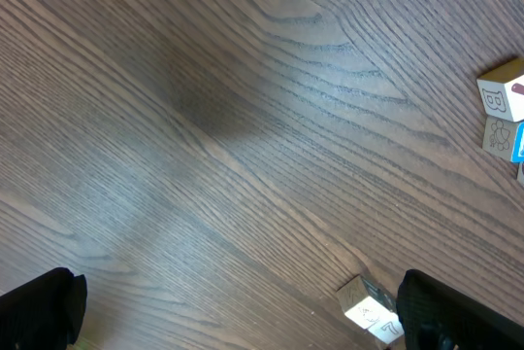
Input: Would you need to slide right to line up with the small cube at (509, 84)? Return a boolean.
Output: True
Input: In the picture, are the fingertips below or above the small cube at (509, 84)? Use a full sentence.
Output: The fingertips appear below the small cube at (509, 84) in the picture.
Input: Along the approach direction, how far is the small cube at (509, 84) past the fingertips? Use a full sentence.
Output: The axial distance from the jaws to the small cube at (509, 84) is 0.141m.
